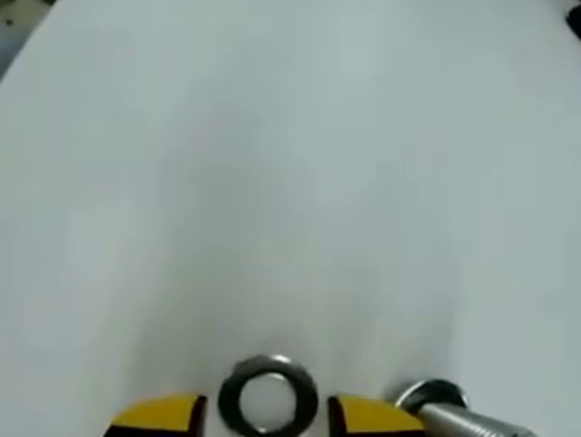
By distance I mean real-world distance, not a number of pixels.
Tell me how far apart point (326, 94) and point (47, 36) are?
0.183 meters

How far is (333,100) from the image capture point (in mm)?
158

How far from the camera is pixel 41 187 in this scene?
137mm

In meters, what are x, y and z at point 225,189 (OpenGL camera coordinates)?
(-0.026, 0.012, -0.141)

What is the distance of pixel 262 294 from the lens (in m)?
0.128

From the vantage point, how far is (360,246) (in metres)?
0.137

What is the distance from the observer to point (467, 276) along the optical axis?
0.445ft

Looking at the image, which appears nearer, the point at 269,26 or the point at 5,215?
the point at 5,215

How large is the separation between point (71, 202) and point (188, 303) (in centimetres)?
7.1

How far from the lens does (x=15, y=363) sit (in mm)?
110

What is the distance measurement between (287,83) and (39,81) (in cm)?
14.2

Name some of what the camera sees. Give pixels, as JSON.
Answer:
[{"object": "dark metal ring washer", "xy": [267, 399]}]

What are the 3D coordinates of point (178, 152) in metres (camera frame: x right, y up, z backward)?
(-0.047, 0.029, -0.145)

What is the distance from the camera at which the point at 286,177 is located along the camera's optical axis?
0.144 meters

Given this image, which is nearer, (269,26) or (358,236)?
(358,236)

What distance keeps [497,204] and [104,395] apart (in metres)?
0.188

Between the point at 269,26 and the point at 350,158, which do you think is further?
the point at 269,26

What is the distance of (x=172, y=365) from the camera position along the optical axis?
117 millimetres
